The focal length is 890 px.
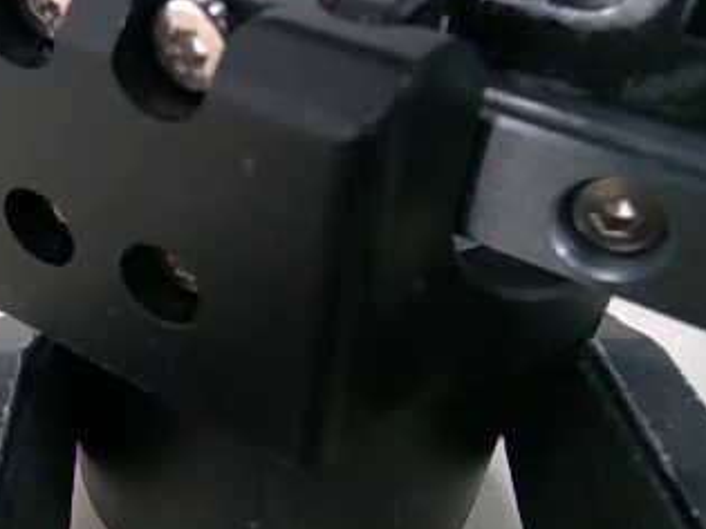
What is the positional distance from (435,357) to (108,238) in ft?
0.07

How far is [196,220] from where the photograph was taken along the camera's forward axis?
5.1 cm

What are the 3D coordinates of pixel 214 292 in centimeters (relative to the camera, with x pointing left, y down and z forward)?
(0.8, 0.2, 5.3)

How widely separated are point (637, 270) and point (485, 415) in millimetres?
26

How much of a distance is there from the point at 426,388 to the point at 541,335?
11mm

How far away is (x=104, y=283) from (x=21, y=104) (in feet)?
0.04

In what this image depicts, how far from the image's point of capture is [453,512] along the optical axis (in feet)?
0.28

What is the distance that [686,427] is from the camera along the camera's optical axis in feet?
0.23

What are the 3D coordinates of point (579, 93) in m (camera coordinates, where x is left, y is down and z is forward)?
(-0.013, -0.010, 0.055)

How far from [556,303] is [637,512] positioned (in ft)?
0.05

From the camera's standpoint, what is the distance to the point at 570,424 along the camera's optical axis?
7.5 cm

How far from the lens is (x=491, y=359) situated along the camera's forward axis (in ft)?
0.21

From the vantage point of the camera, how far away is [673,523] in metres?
0.06

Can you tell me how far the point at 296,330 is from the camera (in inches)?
2.05

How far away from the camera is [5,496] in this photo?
2.32 inches

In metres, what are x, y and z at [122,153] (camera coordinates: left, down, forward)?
(0.014, -0.007, 0.051)

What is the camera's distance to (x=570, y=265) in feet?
0.18
